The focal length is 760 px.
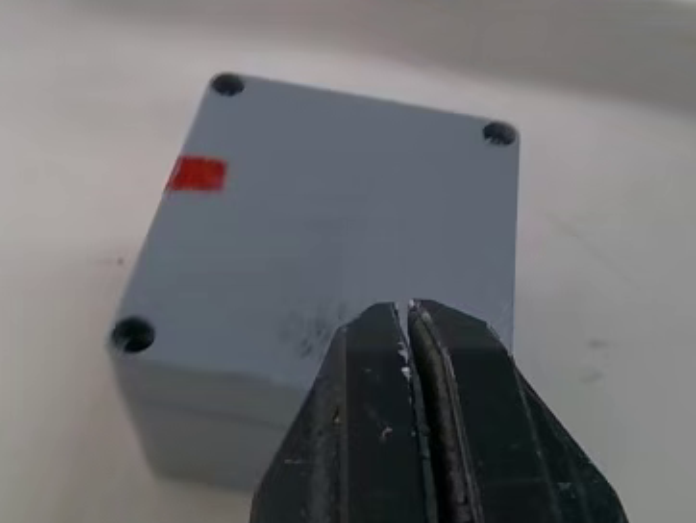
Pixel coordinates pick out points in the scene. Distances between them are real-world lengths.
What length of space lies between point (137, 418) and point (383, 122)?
0.272ft

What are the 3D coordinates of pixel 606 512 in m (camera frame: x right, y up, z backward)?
(0.021, -0.021, -0.063)

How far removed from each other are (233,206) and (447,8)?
0.578 feet

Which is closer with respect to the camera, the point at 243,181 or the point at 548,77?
the point at 243,181

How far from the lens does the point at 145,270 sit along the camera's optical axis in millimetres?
142

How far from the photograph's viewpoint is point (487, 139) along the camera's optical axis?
0.571ft

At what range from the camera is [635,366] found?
204 mm

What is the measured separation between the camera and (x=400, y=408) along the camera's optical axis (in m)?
0.071

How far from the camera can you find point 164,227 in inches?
5.83

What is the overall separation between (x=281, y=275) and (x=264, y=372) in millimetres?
21

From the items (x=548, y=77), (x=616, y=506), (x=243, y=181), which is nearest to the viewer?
(x=616, y=506)

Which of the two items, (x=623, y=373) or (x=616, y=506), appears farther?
(x=623, y=373)

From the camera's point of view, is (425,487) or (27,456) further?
(27,456)

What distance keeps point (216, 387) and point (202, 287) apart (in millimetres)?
19

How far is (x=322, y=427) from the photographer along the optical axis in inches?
2.78

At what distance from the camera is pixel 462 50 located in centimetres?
27.9

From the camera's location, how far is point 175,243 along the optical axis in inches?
5.75

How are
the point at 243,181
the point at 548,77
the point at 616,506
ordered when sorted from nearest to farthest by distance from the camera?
1. the point at 616,506
2. the point at 243,181
3. the point at 548,77

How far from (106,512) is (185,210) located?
2.78 inches

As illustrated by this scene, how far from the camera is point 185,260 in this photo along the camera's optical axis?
14.4cm

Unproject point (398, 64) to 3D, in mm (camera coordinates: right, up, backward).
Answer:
(18, 70, -271)

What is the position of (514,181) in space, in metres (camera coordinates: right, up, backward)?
(0.036, 0.017, -0.166)

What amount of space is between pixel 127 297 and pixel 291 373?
0.034 metres
